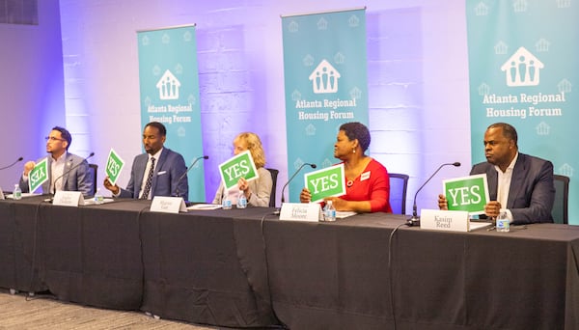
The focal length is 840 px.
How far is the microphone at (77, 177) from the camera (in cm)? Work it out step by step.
Opposite edges: (52, 180), (95, 180)
Real size across the view ≈ 29.7 cm
Apparent size = 95 - 52 = 43 px
Depth = focal length × real size / apparent size = 840 × 29.7 / 43 = 580.2 cm
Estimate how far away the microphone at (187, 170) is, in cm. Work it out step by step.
Opposite edges: (205, 155), (175, 195)
Real size across the view ≈ 32.7 cm
Apparent size = √((205 - 175)² + (195 - 155)²) = 50 px
Depth = focal length × real size / apparent size = 840 × 32.7 / 50 = 549.4 cm
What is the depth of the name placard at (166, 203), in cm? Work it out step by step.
Opposite edges: (150, 205), (186, 206)
Real size across the view ≈ 19.5 cm
Apparent size = √((186 - 150)² + (206 - 205)²) = 36 px
Depth = focal length × real size / apparent size = 840 × 19.5 / 36 = 455.0 cm
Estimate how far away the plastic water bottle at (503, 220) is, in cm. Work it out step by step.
Opposite edges: (503, 209), (502, 231)
Real size across the view ≈ 9.1 cm
Apparent size = √((503 - 502)² + (231 - 209)²) = 22 px
Depth = focal length × real size / apparent size = 840 × 9.1 / 22 = 347.5 cm
